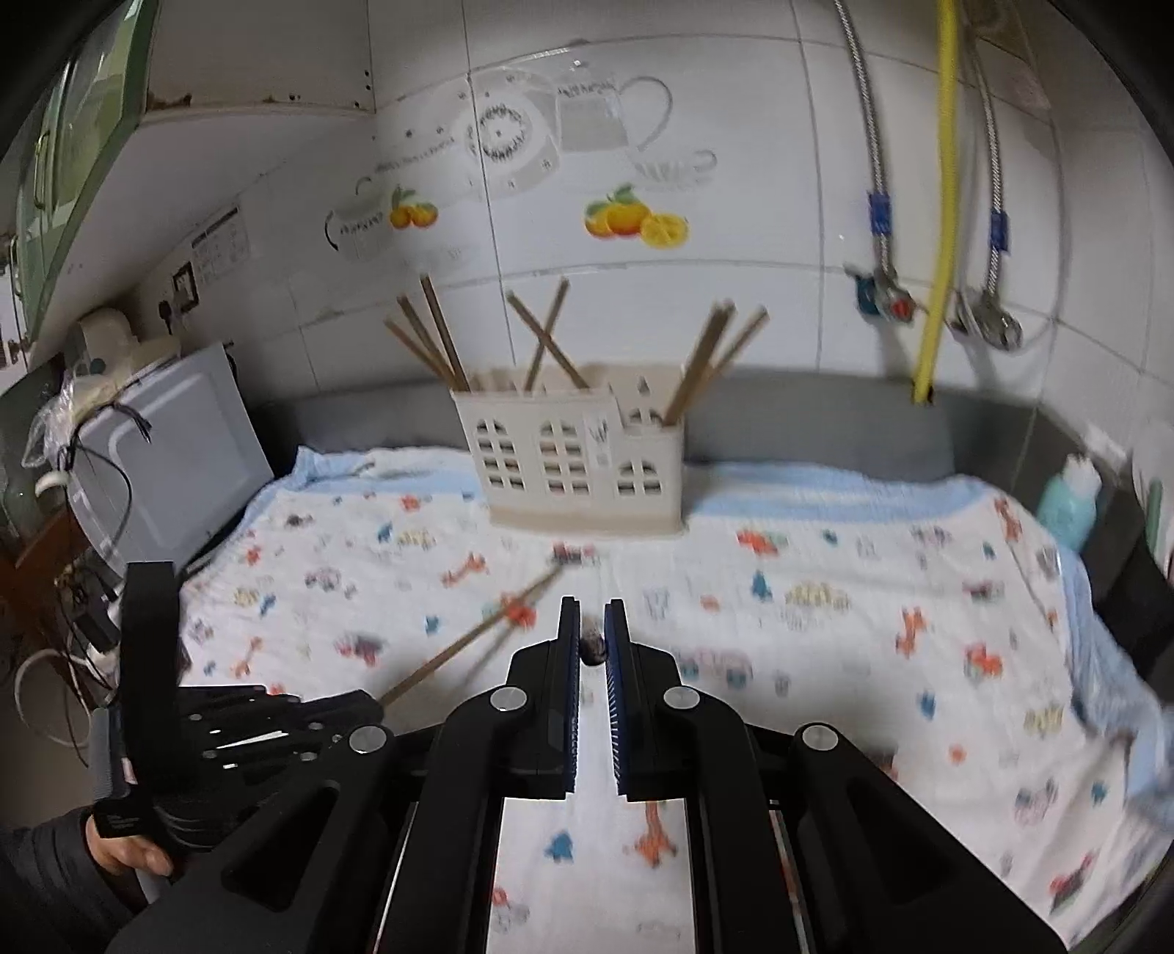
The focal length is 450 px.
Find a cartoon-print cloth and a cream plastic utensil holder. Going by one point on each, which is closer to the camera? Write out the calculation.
Cartoon-print cloth: at (923, 621), depth: about 27.4 cm
Cream plastic utensil holder: at (564, 459), depth: about 37.7 cm
Depths: 27.4 < 37.7
Answer: cartoon-print cloth
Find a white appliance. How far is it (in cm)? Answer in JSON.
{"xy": [202, 465], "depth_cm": 46.1}
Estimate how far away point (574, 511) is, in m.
0.408
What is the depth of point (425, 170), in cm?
37.3
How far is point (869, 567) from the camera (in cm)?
33.2
